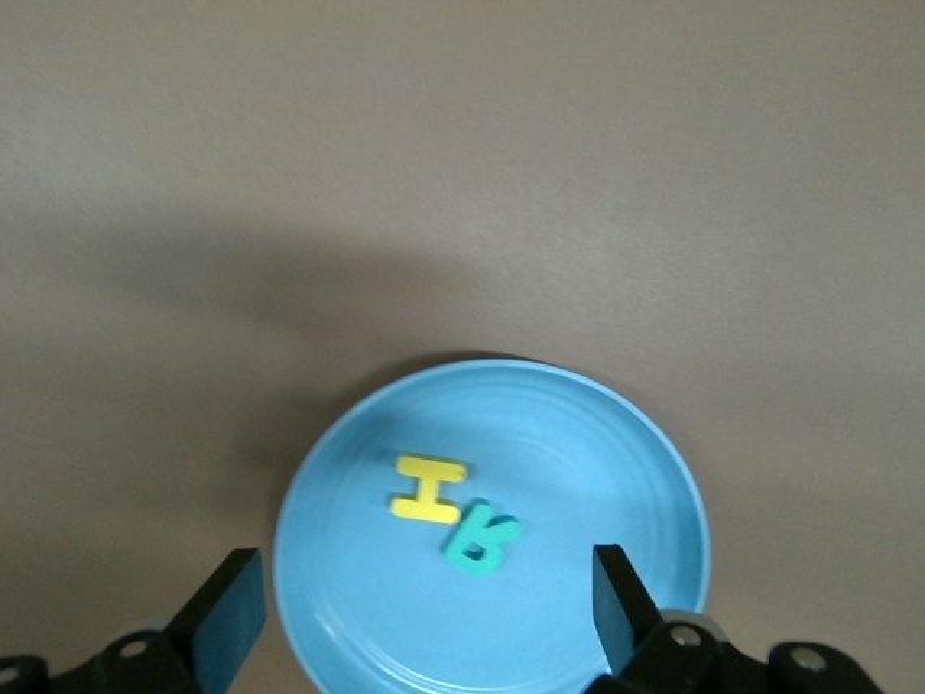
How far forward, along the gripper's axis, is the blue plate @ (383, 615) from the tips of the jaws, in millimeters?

About 99 mm.

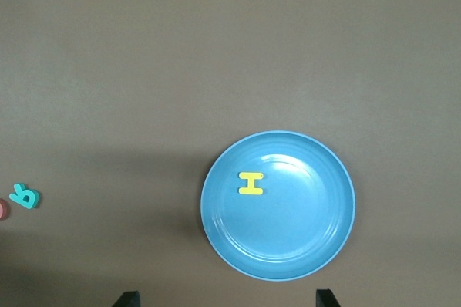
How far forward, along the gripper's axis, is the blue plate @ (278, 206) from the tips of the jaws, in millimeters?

About 238 mm.

